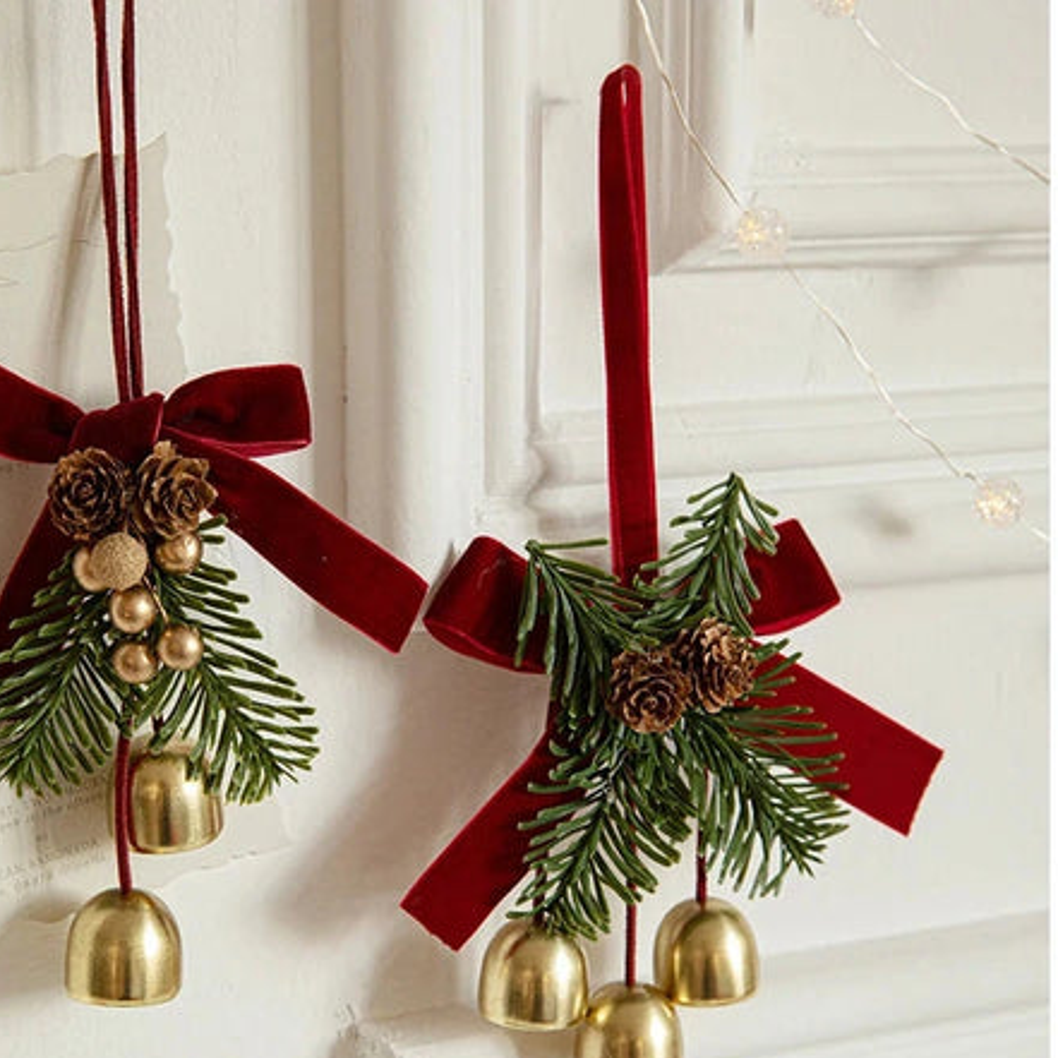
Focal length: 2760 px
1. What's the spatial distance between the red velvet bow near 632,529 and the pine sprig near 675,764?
Roughly 0.06 m in a straight line.
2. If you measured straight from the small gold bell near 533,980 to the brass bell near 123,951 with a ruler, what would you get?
Somewhere around 0.11 m.
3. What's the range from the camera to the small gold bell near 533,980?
Around 0.72 m.
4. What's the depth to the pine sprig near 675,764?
Roughly 0.72 m.
